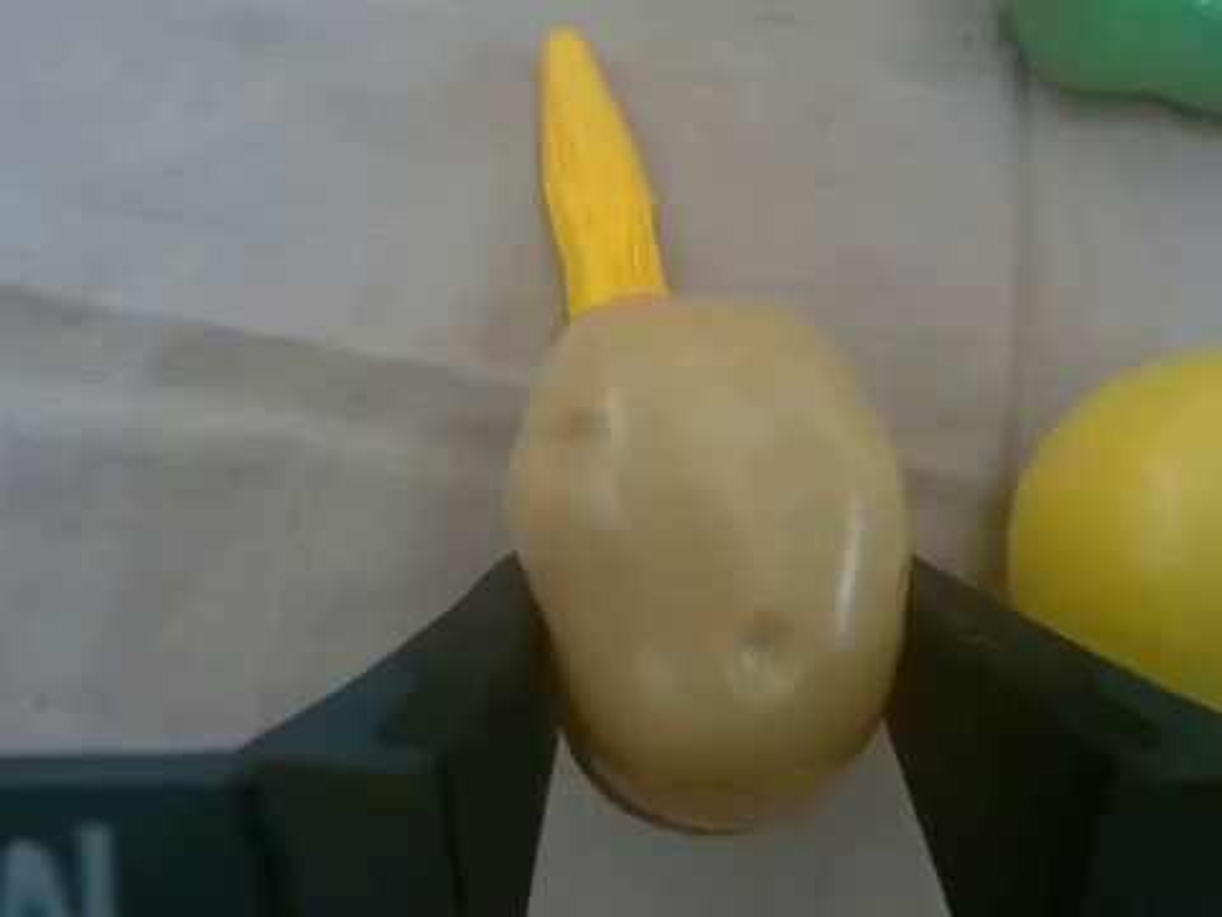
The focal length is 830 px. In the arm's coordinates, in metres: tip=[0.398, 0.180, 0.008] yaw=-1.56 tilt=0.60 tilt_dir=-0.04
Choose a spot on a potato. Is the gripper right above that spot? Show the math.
Potato: at (709, 546)
Spot straight below the gripper: (725, 595)
Offset right in the image ≈ -0.005 m
Offset up in the image ≈ 0.003 m
Image right, in the arm's axes = (cos(yaw), sin(yaw)) = (cos(-1.56), sin(-1.56)) = (0.011, -1.000)
Image up, in the arm's axes = (-sin(yaw), cos(yaw)) = (1.000, 0.011)
Move = offset right * image right + offset up * image up = -0.005 * (0.011, -1.000) + 0.003 * (1.000, 0.011) = (0.003, 0.005) m
Goal = tip + move = (0.398, 0.180) + (0.003, 0.005) = (0.401, 0.185) m
Distance to move = sqrt(0.003^2 + 0.005^2) = 0.006 m
Lined up (within 0.02 m)? 0.006 < 0.02, so yes
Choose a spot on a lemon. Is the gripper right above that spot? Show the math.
Lemon: at (1213, 520)
Spot straight below the gripper: (725, 595)
Offset right in the image ≈ 0.054 m
Offset up in the image ≈ 0.007 m
Image right, in the arm's axes = (cos(yaw), sin(yaw)) = (cos(-1.56), sin(-1.56)) = (0.011, -1.000)
Image up, in the arm's axes = (-sin(yaw), cos(yaw)) = (1.000, 0.011)
Move = offset right * image right + offset up * image up = 0.054 * (0.011, -1.000) + 0.007 * (1.000, 0.011) = (0.008, -0.054) m
Goal = tip + move = (0.398, 0.180) + (0.008, -0.054) = (0.406, 0.126) m
Distance to move = sqrt(0.008^2 + (-0.054)^2) = 0.055 m
Lined up (within 0.02 m)? 0.055 >= 0.02, so no
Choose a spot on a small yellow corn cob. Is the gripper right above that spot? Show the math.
Small yellow corn cob: at (604, 184)
Spot straight below the gripper: (725, 595)
Offset right in the image ≈ -0.016 m
Offset up in the image ≈ 0.062 m
Image right, in the arm's axes = (cos(yaw), sin(yaw)) = (cos(-1.56), sin(-1.56)) = (0.011, -1.000)
Image up, in the arm's axes = (-sin(yaw), cos(yaw)) = (1.000, 0.011)
Move = offset right * image right + offset up * image up = -0.016 * (0.011, -1.000) + 0.062 * (1.000, 0.011) = (0.062, 0.017) m
Goal = tip + move = (0.398, 0.180) + (0.062, 0.017) = (0.460, 0.197) m
Distance to move = sqrt(0.062^2 + 0.017^2) = 0.064 m
Lined up (within 0.02 m)? 0.064 >= 0.02, so no
